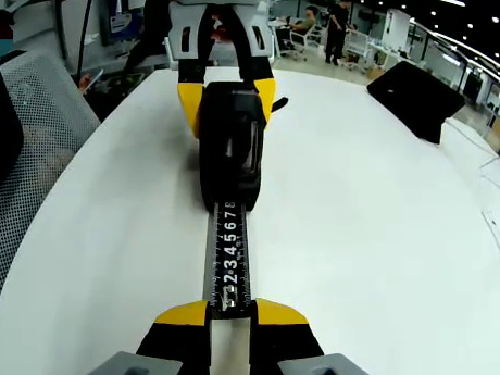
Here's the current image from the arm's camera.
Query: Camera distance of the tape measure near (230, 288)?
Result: Roughly 12.5 cm
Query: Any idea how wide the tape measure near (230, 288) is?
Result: Roughly 2.2 cm
